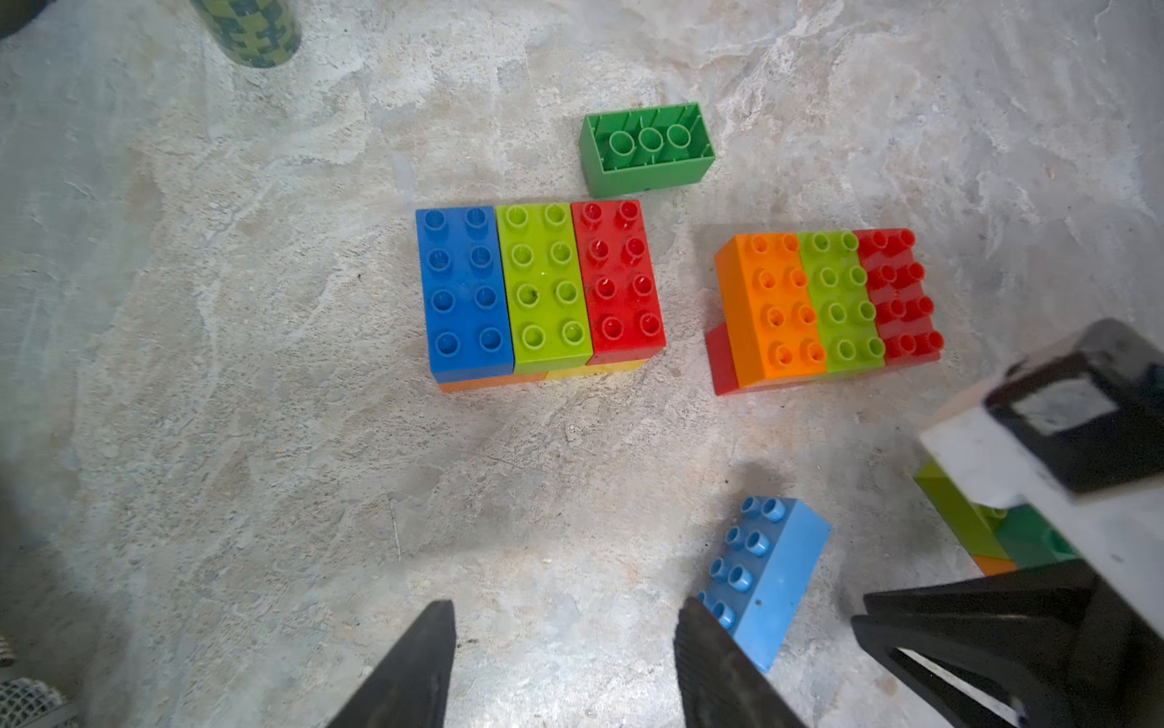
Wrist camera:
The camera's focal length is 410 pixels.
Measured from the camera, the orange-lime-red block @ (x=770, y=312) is 174 millimeters away.
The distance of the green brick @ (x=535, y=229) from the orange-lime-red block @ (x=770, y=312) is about 105 millimeters.
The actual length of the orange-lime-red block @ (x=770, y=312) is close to 62 millimeters.
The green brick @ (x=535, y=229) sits 167 millimeters from the camera.
